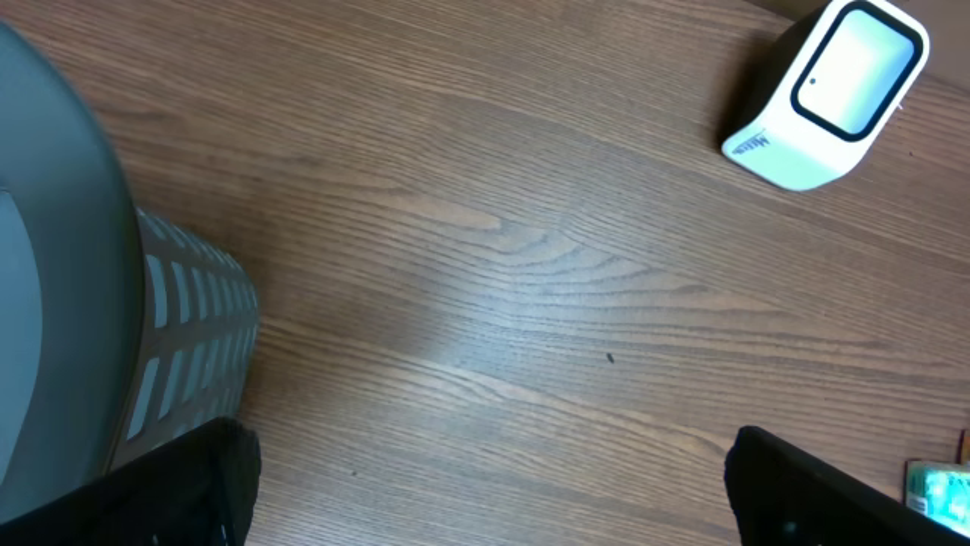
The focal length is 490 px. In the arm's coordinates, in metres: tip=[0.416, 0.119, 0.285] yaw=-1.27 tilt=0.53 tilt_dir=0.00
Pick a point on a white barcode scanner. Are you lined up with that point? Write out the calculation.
White barcode scanner: at (846, 59)
Spot straight below the gripper: (422, 335)
Error right in the image ≈ 0.301 m
Error up in the image ≈ 0.205 m
Image right, in the arm's axes = (cos(yaw), sin(yaw)) = (cos(-1.27), sin(-1.27)) = (0.296, -0.955)
Image up, in the arm's axes = (-sin(yaw), cos(yaw)) = (0.955, 0.296)
Move = error right × image right + error up × image up = 0.301 × (0.296, -0.955) + 0.205 × (0.955, 0.296) = (0.285, -0.227) m
Goal = tip + move = (0.416, 0.119) + (0.285, -0.227) = (0.701, -0.108) m
Distance to move = √(0.285² + (-0.227)²) = 0.364 m
Lined up (within 0.02 m)? 0.364 ≥ 0.02, so no
